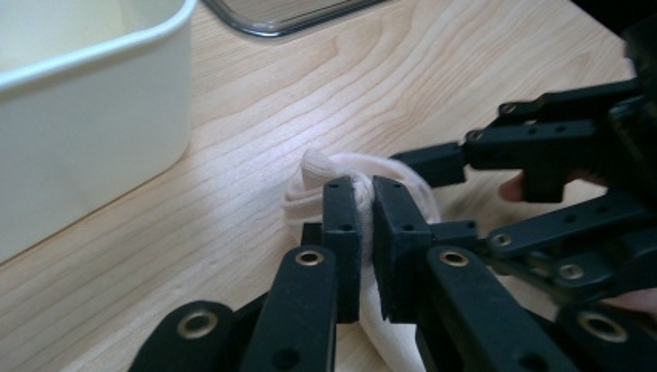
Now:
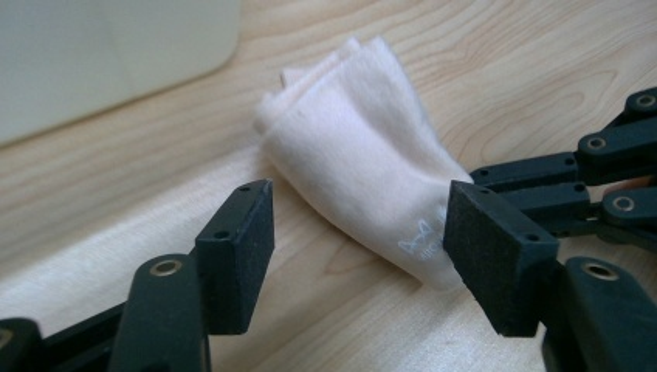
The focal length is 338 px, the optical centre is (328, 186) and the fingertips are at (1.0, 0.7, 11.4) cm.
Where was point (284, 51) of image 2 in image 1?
[237, 132]
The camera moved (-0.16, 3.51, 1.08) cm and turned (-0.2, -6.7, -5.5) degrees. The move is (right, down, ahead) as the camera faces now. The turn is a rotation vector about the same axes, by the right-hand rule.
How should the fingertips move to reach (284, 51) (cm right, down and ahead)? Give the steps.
In image 1: (237, 132)
Lens distortion: small
Without the rotation = (237, 132) rotated by (0.2, 6.7, 5.5) degrees = (284, 126)
Shift in y = 126 − 51 = 75 px
Pixels from centre = 126 − 186 = -60 px
Depth = (focal length × move down − pixels from centre × move ahead) ÷ shift = (338 × 3.51 − (-60) × 1.08) ÷ 75 = (1186.38 − (-64.8)) ÷ 75 = 1251.18 ÷ 75 = 16.7 cm
Right of the camera = (x − centre x) × depth ÷ focal length = (284 − 328) × 16.7 ÷ 338 = -2.2 cm
Down from the camera = (y − centre y) × depth ÷ focal length = (51 − 186) × 16.7 ÷ 338 = -6.7 cm
Offset = (right, down, depth) − fingertips = (-2.2, -6.7, 16.7) − (1.0, 0.7, 11.4) = (-3.2, -7.4, 5.3) cm
If I closed now, would that point be between the fingertips? no
